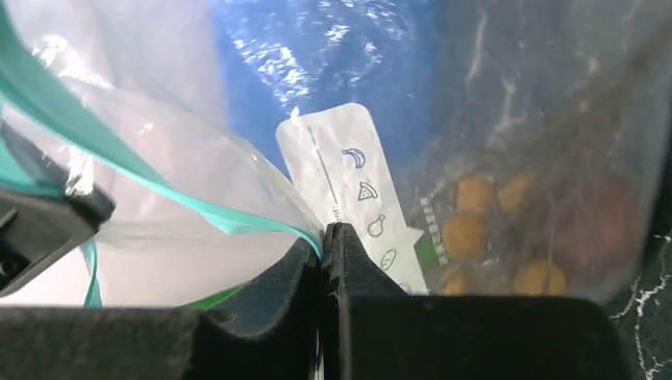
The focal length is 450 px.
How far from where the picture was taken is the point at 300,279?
3.81 inches

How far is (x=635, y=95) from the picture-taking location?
0.702ft

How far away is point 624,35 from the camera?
21.3 centimetres

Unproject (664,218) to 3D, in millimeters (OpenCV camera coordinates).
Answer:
(161, 14, 214)

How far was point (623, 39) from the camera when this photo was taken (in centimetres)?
21.4

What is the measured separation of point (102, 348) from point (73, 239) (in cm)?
15.7

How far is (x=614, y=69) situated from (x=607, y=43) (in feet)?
0.045

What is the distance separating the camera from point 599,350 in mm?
31

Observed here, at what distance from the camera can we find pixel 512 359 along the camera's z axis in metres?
0.031

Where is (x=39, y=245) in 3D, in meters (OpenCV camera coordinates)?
(-0.118, 0.022, 0.183)

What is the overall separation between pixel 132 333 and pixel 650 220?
0.256m

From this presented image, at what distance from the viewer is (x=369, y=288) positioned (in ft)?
0.294

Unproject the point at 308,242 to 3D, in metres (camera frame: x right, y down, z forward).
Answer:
(-0.008, 0.015, 0.130)

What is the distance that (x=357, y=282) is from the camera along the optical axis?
0.094 meters

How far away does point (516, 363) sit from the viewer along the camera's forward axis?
3.1 centimetres

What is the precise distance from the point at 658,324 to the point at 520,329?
25.6 centimetres

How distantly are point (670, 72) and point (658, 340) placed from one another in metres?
0.138
